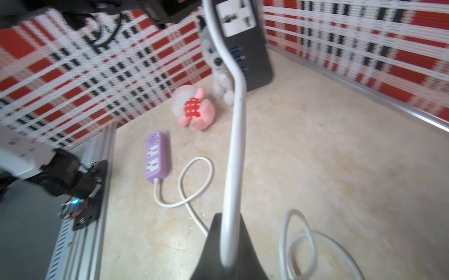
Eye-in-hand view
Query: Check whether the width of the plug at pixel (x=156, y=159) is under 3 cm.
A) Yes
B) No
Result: B) No
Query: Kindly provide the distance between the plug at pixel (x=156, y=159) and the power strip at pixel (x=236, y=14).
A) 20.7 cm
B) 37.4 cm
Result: B) 37.4 cm
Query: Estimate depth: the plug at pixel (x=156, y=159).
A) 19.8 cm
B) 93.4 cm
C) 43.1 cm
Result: C) 43.1 cm
